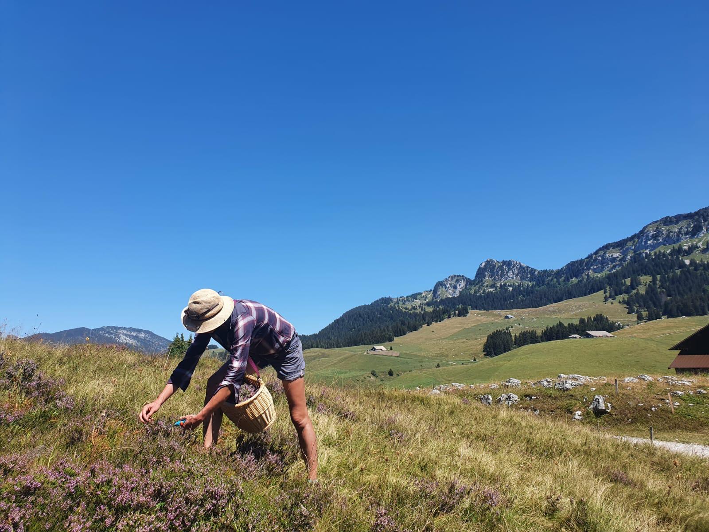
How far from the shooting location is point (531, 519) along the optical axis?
155 inches

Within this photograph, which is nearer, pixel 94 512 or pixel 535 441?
pixel 94 512

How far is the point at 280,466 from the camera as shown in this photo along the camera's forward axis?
3.98 m

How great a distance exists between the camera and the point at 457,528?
349cm

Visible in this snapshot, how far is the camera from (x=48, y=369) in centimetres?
556

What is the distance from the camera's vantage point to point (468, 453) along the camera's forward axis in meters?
5.67

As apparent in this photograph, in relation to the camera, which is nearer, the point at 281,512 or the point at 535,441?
the point at 281,512

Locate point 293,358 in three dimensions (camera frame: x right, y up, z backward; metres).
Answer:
(-0.65, -0.99, -4.04)

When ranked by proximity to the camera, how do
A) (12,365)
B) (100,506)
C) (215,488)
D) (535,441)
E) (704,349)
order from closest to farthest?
(100,506) < (215,488) < (12,365) < (535,441) < (704,349)

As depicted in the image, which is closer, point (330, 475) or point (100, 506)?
point (100, 506)

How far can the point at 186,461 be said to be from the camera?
10.8 ft

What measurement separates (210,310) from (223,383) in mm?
665

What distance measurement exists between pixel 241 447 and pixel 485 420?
755cm

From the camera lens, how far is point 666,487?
6.29 m

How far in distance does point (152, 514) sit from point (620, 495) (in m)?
5.88

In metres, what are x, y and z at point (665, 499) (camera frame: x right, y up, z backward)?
(4.55, -3.42, -5.55)

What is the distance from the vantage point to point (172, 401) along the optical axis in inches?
208

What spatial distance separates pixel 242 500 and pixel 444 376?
5049 cm

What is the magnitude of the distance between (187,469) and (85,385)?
2.95 meters

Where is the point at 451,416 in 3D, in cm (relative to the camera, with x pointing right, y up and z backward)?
(253, -393, -988)

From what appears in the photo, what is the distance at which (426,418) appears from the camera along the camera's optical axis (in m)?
8.65

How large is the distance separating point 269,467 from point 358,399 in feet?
18.6

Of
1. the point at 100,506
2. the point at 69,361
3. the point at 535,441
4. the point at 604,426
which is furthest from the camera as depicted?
the point at 604,426
